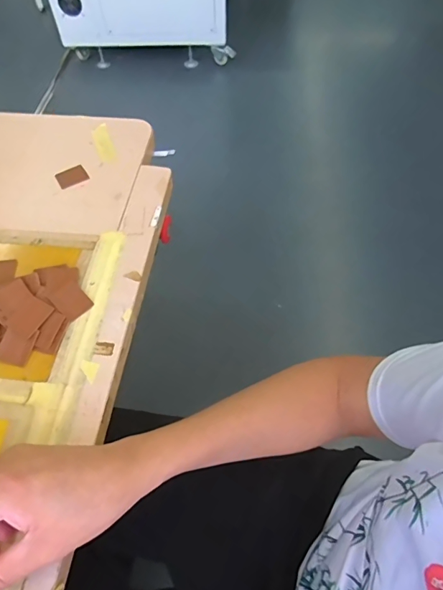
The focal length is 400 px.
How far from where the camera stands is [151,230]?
18.91 inches

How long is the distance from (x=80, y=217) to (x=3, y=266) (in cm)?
10.7

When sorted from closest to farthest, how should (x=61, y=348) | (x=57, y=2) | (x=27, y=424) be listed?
(x=27, y=424), (x=61, y=348), (x=57, y=2)

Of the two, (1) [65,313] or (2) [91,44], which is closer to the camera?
(1) [65,313]

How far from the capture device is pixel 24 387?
0.368 m

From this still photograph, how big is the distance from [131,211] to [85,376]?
21.8 centimetres

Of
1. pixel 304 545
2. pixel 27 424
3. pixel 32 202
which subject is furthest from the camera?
pixel 32 202

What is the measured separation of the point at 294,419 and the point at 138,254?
24.4 cm

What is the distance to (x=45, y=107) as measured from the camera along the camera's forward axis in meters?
2.303

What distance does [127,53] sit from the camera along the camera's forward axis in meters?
2.143

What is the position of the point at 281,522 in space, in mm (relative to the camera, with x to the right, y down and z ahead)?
(68, 263, 463)

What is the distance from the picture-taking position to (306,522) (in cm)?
46.3

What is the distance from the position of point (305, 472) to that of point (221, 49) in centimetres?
216.0

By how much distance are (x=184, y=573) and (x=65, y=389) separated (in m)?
0.254

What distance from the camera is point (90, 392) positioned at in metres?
0.370

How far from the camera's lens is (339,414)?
0.403m

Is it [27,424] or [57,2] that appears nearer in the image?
[27,424]

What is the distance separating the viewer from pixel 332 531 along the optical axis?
40.0cm

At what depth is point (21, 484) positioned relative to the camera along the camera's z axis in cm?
26.1

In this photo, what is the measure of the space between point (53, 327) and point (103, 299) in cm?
5.8

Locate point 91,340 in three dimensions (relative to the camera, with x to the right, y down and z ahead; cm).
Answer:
(-13.1, 4.6, 39.9)

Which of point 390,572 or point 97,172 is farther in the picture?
point 97,172

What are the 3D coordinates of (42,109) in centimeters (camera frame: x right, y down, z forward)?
(-106.1, -110.0, 235.5)
